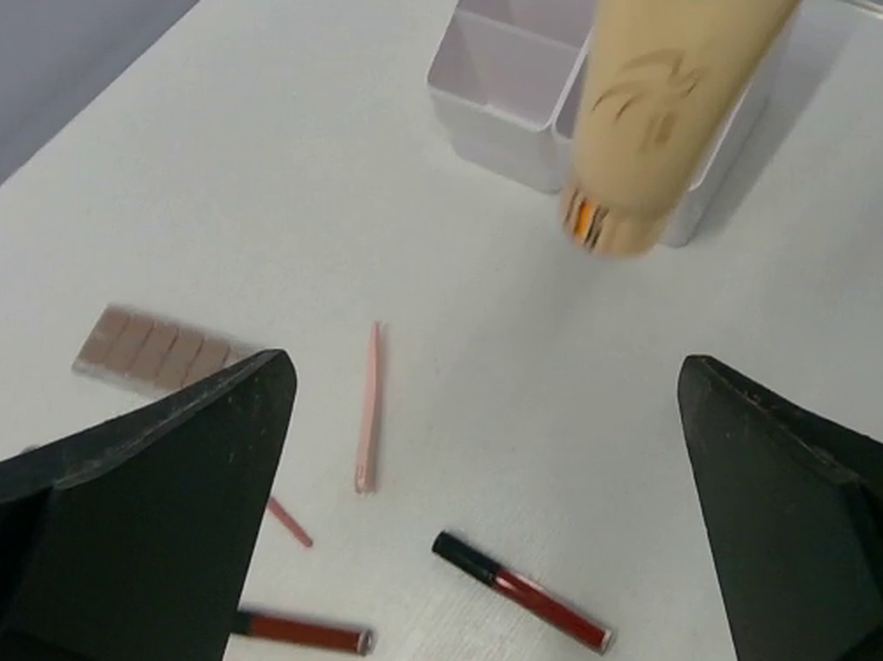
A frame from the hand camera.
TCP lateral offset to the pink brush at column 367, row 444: 7.9 cm to the left
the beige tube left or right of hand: right
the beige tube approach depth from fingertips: 4.4 cm
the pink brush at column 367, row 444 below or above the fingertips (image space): below
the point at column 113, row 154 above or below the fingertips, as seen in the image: above
